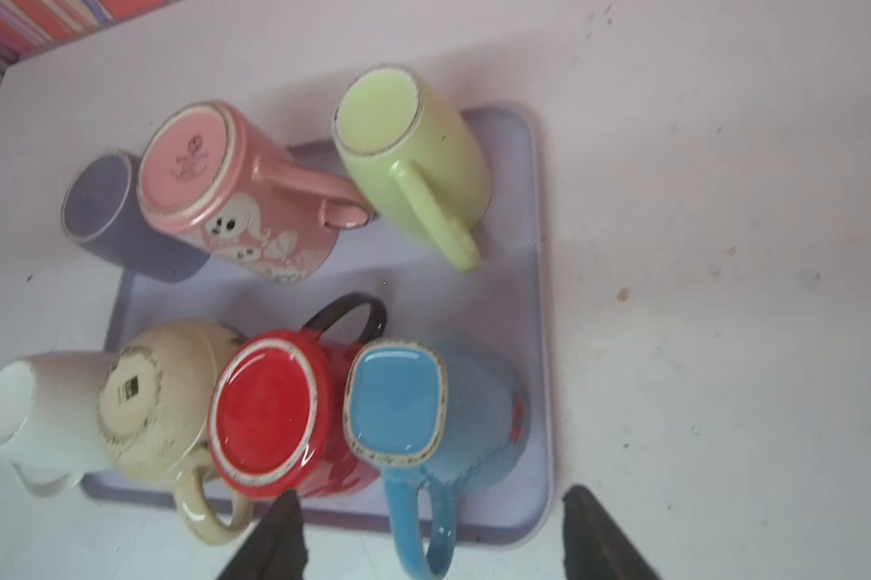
Query: In image coordinates, is the pink mug at x=228, y=192 located right or left of the handle at x=449, y=234? Format: JSON
Result: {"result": "left"}
Query: Which way across the photo must the pink mug at x=228, y=192 be dragged so that it reaches the green mug at x=406, y=144? Answer right or left. Format: JSON
Result: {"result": "right"}
Query: Looking at the gripper camera image, is the green mug at x=406, y=144 narrower than 0.17 metres? Format: JSON
Result: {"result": true}
Query: Imagine someone sliding the pink mug at x=228, y=192 over to the blue mug at x=435, y=415. Right or left, in the image? Format: JSON
Result: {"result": "right"}
Query: Is the blue mug at x=435, y=415 at a larger or smaller distance from the camera than the tray at x=487, y=304? Say farther or closer. Format: JSON
Result: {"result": "closer"}
Query: Toward the pink mug at x=228, y=192 in the image: is the blue mug at x=435, y=415 moved up or down? Format: JSON
Result: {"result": "up"}
